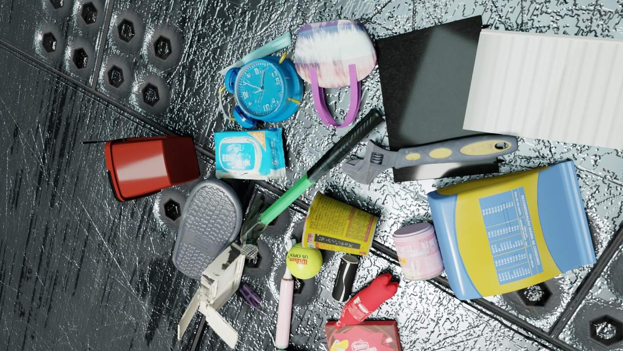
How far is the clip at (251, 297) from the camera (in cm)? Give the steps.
Edges: (240, 286), (258, 305)
Real size: about 5.2 cm
Apparent size = sqrt((258 - 240)^2 + (305 - 286)^2) = 26 px
Focal length: about 450 px
Distance = focal length * real size / apparent size = 450 * 5.2 / 26 = 90.0 cm
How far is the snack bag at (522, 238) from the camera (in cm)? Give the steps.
Edges: (439, 248), (585, 213)
Real size: about 21.8 cm
Apparent size = sqrt((585 - 439)^2 + (248 - 213)^2) = 150 px
Distance = focal length * real size / apparent size = 450 * 21.8 / 150 = 65.4 cm
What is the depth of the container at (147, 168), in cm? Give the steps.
Edges: (83, 142), (199, 176)
Real size: about 23.6 cm
Apparent size = sqrt((199 - 83)^2 + (176 - 142)^2) = 121 px
Distance = focal length * real size / apparent size = 450 * 23.6 / 121 = 87.8 cm
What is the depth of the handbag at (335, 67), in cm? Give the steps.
Edges: (335, 20), (335, 128)
Real size: about 17.6 cm
Apparent size = 128 - 20 = 108 px
Distance = focal length * real size / apparent size = 450 * 17.6 / 108 = 73.3 cm
